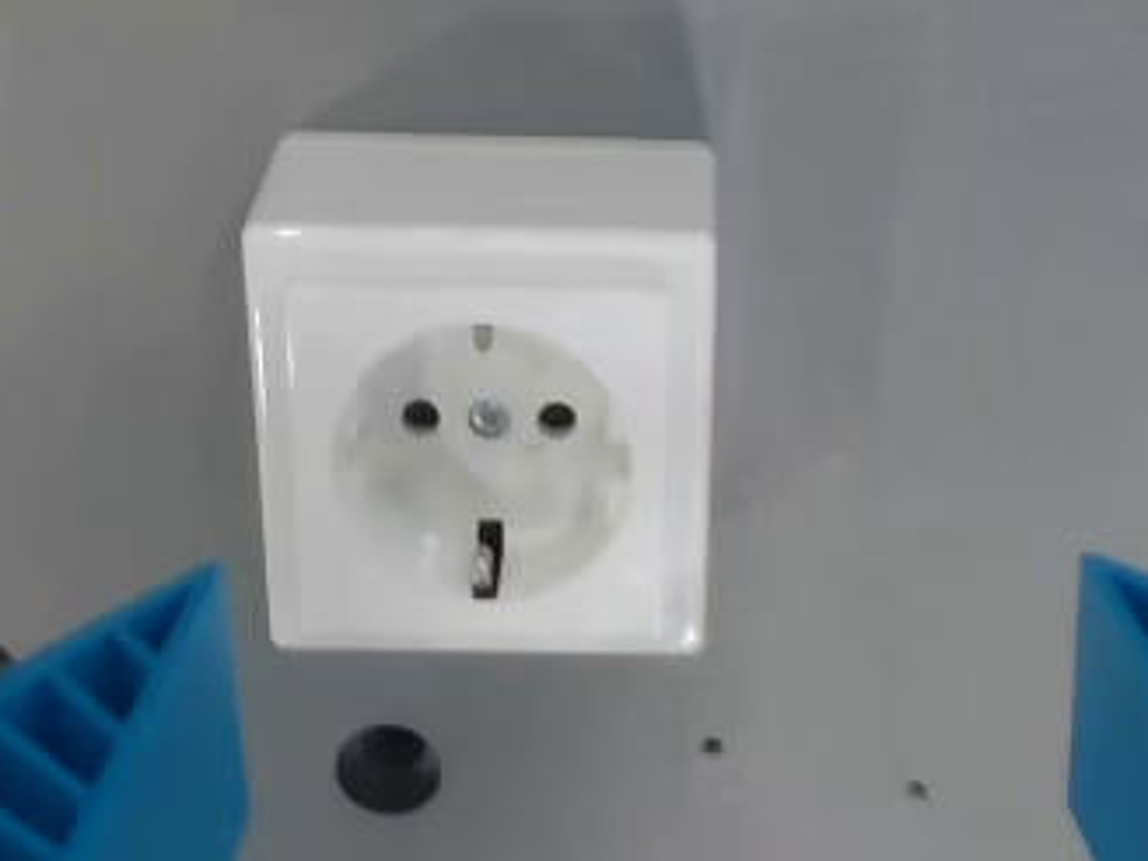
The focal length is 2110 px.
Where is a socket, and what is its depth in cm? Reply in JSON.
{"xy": [477, 306], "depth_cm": 27.2}
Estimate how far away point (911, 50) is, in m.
0.306
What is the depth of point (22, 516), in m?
0.338
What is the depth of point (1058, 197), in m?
0.315
